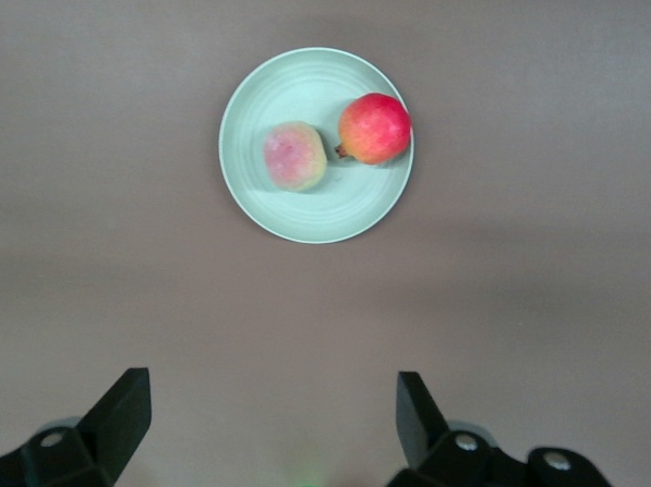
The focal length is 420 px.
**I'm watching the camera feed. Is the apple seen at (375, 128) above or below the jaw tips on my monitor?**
Above

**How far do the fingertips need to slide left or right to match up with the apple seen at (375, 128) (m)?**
Right: 0.088 m

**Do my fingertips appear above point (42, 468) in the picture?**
Yes

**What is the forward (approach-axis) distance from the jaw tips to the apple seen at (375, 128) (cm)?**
29.4 cm

